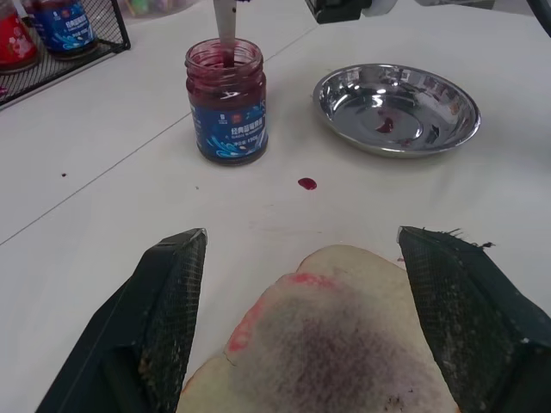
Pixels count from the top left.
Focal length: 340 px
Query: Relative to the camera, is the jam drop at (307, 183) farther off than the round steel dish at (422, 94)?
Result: Nope.
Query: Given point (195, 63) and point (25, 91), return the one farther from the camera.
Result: Point (25, 91).
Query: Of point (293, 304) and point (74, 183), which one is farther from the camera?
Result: Point (74, 183).
